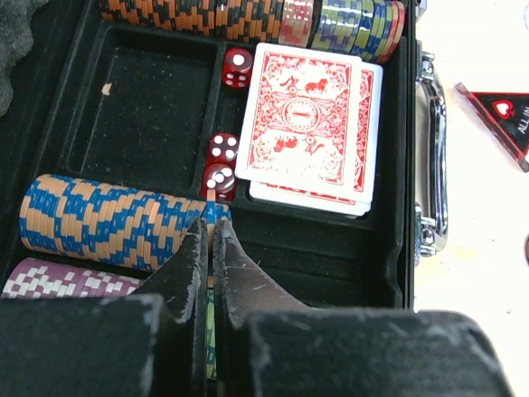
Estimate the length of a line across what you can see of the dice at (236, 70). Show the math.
Physical span ≈ 2.3 cm
Endpoints: (234, 86), (240, 48)
Span in pixels = √((240 - 234)² + (86 - 48)²) = 38 px
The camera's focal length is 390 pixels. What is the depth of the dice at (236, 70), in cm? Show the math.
Distance from the camera = focal length × physical span / span in pixels = 390 × 2.3 / 38 = 23.6 cm
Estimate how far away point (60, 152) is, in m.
0.21
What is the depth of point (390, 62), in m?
0.23
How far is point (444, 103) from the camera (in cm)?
25.2
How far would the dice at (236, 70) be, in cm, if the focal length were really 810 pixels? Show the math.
Distance from the camera = focal length × physical span / span in pixels = 810 × 2.3 / 38 = 49.0 cm
